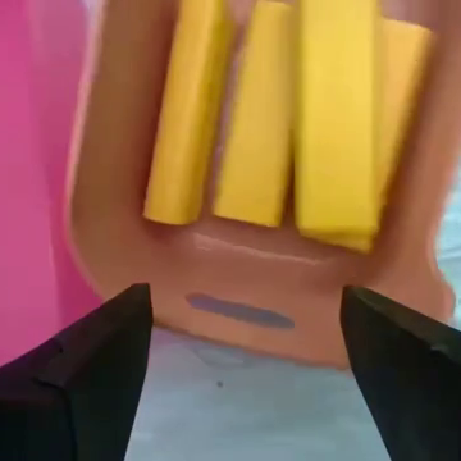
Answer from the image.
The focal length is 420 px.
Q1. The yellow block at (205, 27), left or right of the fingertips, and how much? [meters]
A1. Roughly 0.013m to the left.

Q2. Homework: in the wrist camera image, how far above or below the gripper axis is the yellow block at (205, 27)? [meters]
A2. 0.072m up.

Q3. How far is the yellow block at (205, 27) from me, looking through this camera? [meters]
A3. About 0.146m.

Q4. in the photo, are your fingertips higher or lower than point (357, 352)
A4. In the photo, the fingertips appear higher than point (357, 352).

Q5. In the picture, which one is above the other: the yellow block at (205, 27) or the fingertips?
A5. In the picture, the yellow block at (205, 27) is above the fingertips.

